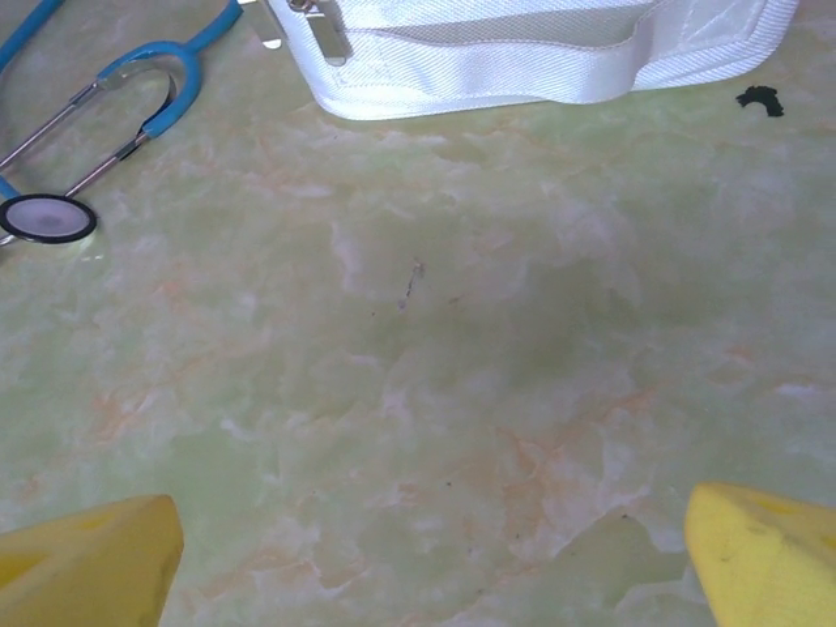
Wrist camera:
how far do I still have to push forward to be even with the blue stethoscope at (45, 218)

21.4 cm

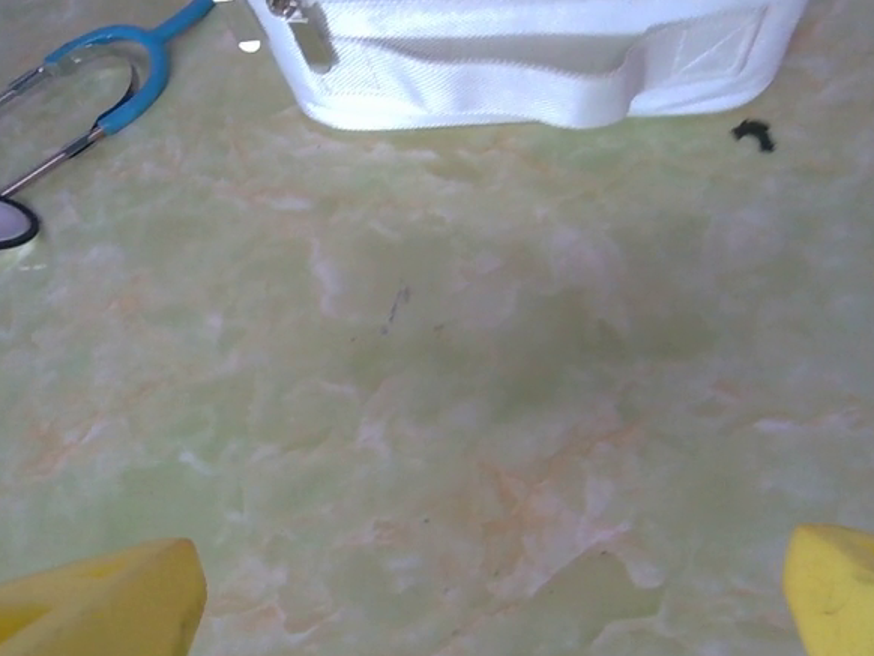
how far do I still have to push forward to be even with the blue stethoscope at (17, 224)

22.3 cm

